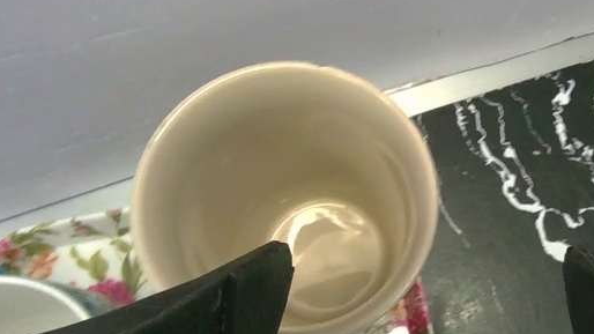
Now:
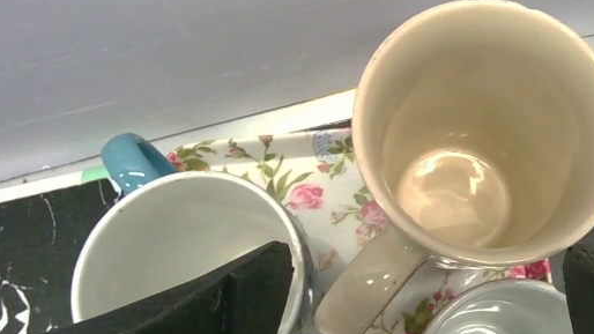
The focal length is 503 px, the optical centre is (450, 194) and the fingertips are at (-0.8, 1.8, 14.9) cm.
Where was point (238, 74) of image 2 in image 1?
[74, 149]
